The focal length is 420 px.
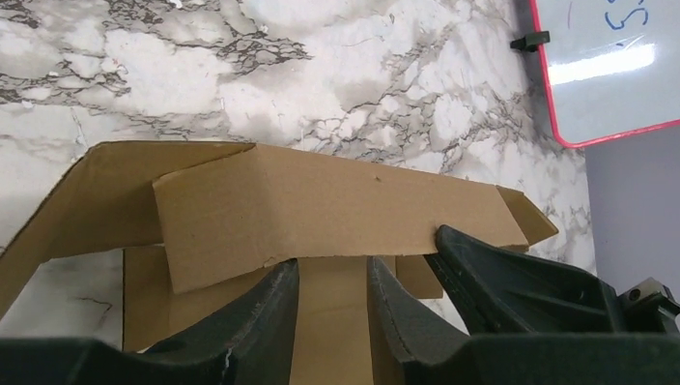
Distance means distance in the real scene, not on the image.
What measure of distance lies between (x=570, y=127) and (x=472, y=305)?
0.411 meters

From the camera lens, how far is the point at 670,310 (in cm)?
17.7

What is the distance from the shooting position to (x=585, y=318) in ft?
0.584

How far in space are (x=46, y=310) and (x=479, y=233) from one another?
0.211 meters

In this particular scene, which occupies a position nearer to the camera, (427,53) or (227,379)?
(227,379)

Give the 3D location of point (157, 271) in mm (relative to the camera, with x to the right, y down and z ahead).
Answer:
(-88, 38, 204)

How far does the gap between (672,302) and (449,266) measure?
9.7 centimetres

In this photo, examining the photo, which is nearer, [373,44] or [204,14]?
[204,14]

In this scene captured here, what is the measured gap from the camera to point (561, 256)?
22.53 inches

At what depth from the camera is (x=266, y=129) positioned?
0.850ft

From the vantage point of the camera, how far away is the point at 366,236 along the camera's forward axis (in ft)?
0.558

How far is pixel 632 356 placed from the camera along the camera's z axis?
0.032 metres

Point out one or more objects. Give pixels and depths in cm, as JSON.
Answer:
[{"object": "whiteboard", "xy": [643, 54], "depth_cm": 48.3}, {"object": "paper box", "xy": [325, 209], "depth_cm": 16.5}]

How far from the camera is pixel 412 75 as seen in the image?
364mm

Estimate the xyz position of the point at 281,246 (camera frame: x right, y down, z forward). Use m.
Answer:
(-0.020, 0.018, 0.143)

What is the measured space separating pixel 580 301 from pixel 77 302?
8.99 inches

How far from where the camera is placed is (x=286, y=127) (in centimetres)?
27.0
